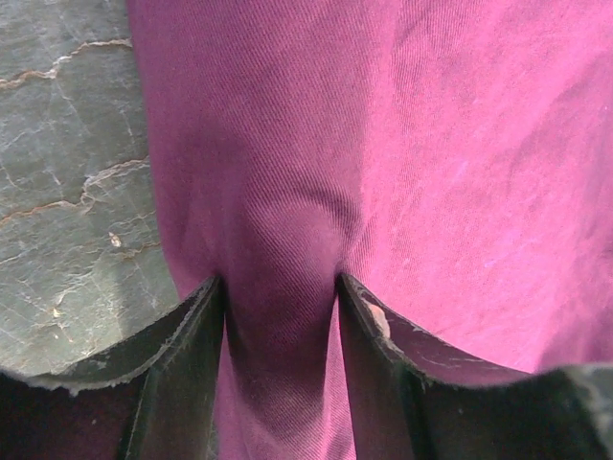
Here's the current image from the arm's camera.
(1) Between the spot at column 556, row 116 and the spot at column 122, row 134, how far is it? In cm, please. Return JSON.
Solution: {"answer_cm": 21.4}
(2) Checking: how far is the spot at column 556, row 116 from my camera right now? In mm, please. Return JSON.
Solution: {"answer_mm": 224}
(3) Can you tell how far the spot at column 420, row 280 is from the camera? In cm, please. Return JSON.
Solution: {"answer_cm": 21.1}
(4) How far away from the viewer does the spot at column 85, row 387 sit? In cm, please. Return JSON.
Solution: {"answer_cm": 4.3}
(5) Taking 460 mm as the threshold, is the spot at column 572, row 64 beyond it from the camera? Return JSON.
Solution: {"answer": false}
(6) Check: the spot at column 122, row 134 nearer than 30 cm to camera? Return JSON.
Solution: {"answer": true}
